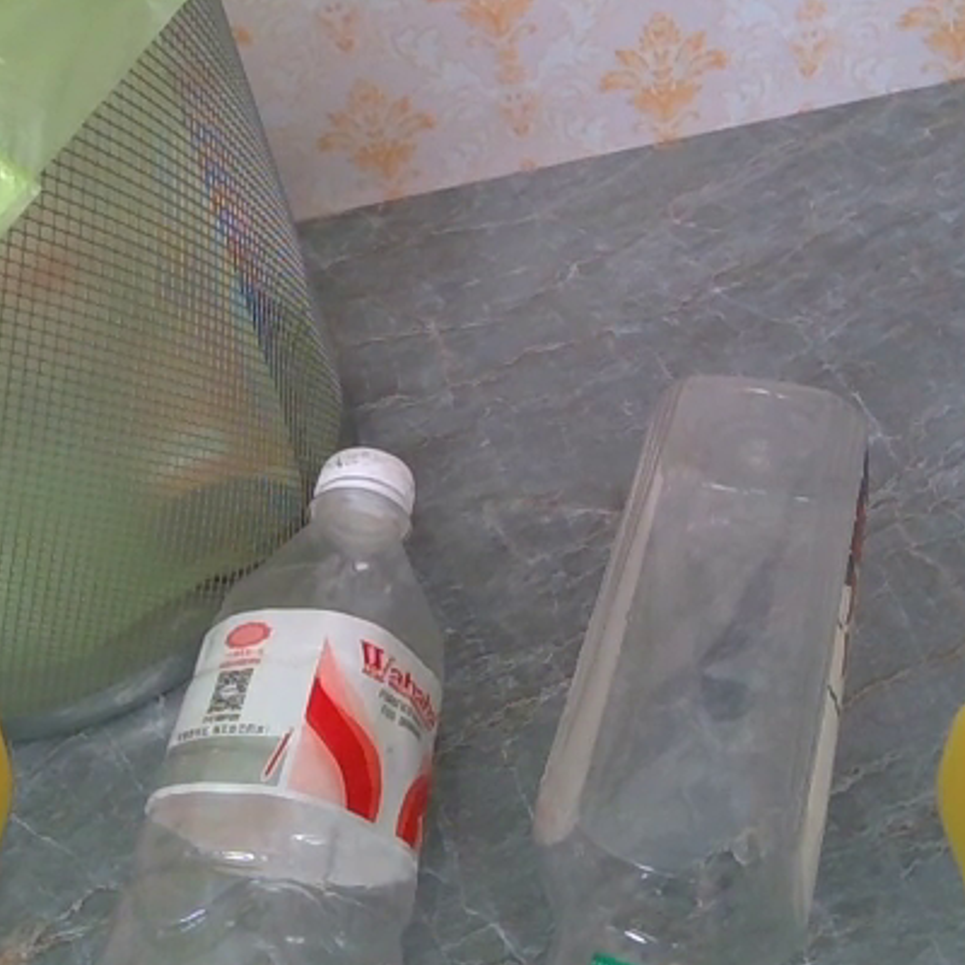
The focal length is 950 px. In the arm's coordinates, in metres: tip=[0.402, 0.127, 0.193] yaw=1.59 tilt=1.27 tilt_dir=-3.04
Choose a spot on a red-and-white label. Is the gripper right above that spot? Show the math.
Red-and-white label: at (305, 737)
Where the gripper would land: below the image
Gap right in the image ~ -0.068 m
Gap up in the image ~ 0.060 m
Image right, in the arm's axes = (cos(yaw), sin(yaw)) = (cos(1.59), sin(1.59)) = (-0.019, 1.000)
Image up, in the arm's axes = (-sin(yaw), cos(yaw)) = (-1.000, -0.019)
Move = gap right * image right + gap up * image up = -0.068 * (-0.019, 1.000) + 0.060 * (-1.000, -0.019) = (-0.059, -0.069) m
Target = tip + move = (0.402, 0.127) + (-0.059, -0.069) = (0.343, 0.058) m
Distance to move = sqrt((-0.059)**2 + (-0.069)**2) = 0.091 m
Lined up (within 0.02 m)? 0.091 >= 0.02, so no
